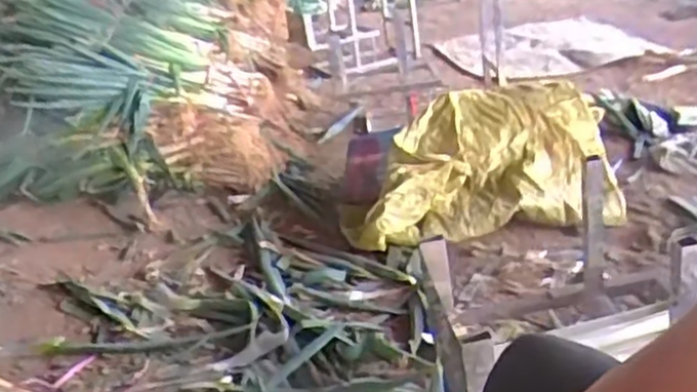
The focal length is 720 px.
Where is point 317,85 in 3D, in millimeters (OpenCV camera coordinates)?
(-126, -444, 2903)

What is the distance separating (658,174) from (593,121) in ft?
0.800

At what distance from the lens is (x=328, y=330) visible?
57.94 inches

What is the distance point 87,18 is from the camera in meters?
2.306

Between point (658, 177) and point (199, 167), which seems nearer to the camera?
point (658, 177)

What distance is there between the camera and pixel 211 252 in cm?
201.4

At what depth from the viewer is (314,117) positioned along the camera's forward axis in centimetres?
264.6

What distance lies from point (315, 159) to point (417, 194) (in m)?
0.740

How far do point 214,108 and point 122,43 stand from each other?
0.358 meters

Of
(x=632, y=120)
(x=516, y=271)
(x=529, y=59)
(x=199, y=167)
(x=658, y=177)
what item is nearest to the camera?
(x=516, y=271)

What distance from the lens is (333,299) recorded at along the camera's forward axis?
165.0 centimetres

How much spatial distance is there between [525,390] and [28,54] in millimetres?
2076

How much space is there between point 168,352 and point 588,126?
1108 millimetres

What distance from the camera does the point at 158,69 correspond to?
2.381 meters

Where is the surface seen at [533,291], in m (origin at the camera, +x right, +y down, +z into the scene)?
(0.393, 0.204, 1.532)

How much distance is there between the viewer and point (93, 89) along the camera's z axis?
7.586 ft

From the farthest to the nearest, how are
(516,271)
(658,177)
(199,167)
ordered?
(199,167) > (658,177) > (516,271)

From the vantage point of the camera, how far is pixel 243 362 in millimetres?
1494

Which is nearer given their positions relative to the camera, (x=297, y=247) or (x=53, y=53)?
(x=297, y=247)

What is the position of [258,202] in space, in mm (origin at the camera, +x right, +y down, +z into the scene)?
(-271, 20, 2179)

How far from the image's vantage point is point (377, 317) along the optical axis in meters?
1.552

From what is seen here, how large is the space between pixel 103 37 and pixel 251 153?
59.1 cm
